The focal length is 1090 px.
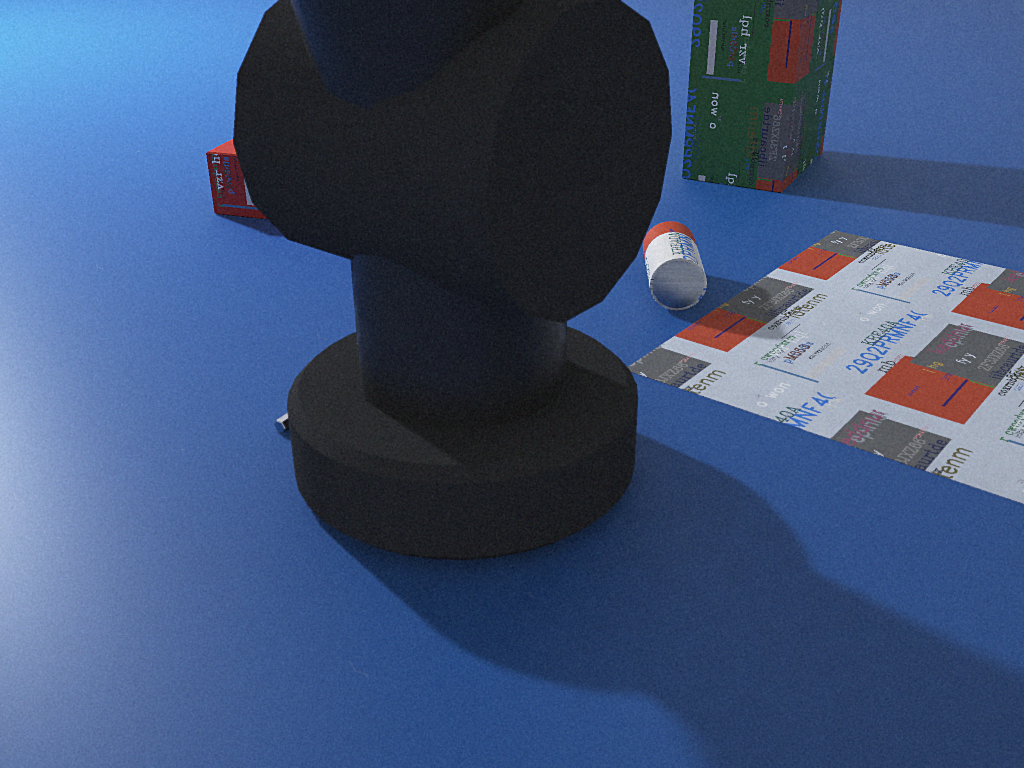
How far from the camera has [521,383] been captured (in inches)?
13.45

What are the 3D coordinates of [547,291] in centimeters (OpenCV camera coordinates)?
(1.0, -2.6, 30.9)

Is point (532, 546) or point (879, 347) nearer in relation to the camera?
point (532, 546)

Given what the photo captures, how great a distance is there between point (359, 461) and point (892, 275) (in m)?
0.325

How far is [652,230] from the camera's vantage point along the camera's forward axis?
53.6 centimetres

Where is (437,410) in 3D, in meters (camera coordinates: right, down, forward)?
(-0.023, 0.008, 0.339)

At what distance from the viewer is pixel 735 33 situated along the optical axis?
0.628m

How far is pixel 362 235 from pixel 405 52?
5.7 cm

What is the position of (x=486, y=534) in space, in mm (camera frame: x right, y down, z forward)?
(-8, 46, 332)

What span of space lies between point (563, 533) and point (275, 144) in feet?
0.481

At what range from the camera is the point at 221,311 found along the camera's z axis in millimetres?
508

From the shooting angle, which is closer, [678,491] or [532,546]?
[532,546]

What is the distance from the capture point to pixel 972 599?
0.322 metres

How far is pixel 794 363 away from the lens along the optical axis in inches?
17.99

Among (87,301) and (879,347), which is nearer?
(879,347)

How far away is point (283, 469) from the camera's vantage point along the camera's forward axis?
38.7 centimetres

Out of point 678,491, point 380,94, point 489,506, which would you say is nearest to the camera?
point 380,94

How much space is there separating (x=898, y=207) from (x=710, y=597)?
1.269ft

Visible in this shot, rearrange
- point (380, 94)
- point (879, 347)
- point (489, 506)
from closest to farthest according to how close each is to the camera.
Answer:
point (380, 94), point (489, 506), point (879, 347)

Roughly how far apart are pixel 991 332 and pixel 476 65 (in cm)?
30.7

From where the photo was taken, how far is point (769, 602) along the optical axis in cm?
32.1

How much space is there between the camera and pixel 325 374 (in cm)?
37.6
